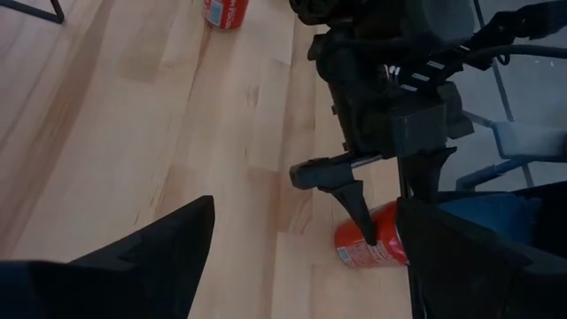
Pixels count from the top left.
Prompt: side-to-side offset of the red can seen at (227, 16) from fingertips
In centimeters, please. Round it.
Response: Left 10 cm.

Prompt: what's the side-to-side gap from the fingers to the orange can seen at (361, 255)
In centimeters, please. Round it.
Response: Right 7 cm.

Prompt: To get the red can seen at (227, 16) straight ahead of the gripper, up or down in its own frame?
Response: Up.

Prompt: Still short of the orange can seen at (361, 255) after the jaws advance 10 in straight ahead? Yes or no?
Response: No.

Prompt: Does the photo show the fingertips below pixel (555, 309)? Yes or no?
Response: No.

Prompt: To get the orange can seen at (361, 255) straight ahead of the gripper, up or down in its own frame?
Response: Down.

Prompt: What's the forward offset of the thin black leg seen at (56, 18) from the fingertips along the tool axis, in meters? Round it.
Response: ~0.30 m.

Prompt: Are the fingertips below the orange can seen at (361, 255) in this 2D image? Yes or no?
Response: No.

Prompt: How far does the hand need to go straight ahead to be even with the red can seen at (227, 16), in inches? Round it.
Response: ~14 in.

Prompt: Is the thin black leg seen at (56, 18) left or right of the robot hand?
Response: Left.

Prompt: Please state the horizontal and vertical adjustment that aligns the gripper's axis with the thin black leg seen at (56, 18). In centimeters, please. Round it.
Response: Left 30 cm and up 10 cm.

